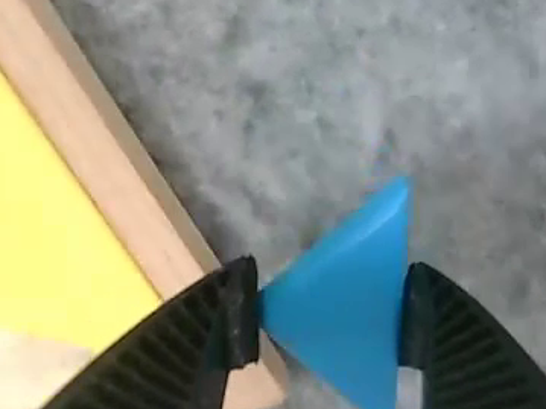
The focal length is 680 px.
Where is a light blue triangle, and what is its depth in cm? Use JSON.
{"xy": [341, 307], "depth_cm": 11.8}
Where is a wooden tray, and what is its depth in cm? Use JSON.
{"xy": [53, 69], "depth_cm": 11.3}
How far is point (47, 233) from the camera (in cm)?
12.5
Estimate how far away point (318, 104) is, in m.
0.125
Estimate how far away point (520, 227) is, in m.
0.137
